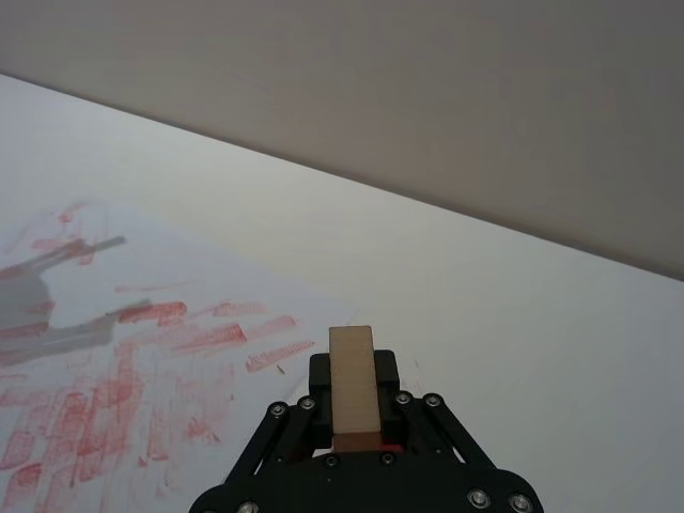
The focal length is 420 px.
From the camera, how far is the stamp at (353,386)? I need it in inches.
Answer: 5.9 inches
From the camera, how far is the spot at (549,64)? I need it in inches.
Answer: 11.6 inches
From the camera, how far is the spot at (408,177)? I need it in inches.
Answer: 15.3 inches
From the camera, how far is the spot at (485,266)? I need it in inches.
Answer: 12.2 inches
